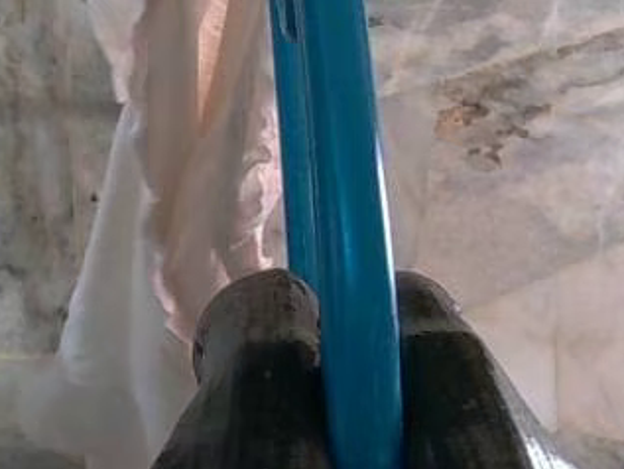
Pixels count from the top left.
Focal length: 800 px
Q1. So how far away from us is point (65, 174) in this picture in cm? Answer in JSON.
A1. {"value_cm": 91.5}

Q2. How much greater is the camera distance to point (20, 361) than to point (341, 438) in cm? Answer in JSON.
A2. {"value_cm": 73.2}

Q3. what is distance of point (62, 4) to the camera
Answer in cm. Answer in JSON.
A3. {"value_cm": 103.7}

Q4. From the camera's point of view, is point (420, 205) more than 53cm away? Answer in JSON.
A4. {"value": true}

